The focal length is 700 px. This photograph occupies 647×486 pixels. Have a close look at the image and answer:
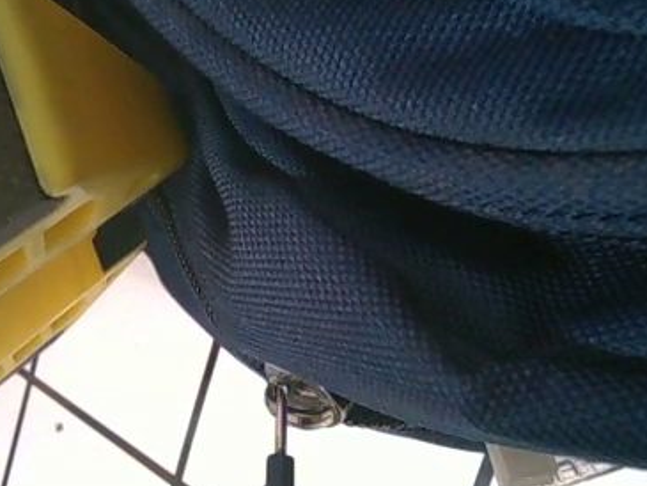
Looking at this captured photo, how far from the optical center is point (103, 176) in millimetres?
93

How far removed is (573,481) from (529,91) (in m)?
0.121

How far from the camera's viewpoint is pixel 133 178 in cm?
10.1

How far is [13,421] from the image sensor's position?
0.297 metres

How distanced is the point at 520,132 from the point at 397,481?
0.456ft

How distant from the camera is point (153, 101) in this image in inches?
4.48

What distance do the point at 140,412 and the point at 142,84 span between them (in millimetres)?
169

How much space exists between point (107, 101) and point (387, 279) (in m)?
0.048

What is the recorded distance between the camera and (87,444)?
10.50 inches

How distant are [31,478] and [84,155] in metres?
0.244

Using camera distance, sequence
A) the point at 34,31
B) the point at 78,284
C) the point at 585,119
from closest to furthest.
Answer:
the point at 585,119, the point at 34,31, the point at 78,284

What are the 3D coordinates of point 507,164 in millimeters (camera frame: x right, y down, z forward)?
(19, -8, 77)

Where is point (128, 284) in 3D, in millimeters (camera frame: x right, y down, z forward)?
(-75, 16, 265)

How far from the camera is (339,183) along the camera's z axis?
99 mm

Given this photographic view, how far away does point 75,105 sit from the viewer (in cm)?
9.4

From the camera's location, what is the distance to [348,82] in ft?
0.262

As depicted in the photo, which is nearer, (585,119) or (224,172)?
(585,119)

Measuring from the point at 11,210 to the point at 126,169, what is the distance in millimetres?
20

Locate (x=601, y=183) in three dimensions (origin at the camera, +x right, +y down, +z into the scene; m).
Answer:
(0.028, -0.006, 0.074)

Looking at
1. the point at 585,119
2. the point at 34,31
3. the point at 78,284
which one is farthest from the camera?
the point at 78,284

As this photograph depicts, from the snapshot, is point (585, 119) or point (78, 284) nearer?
point (585, 119)

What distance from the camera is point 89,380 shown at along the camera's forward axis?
0.889ft
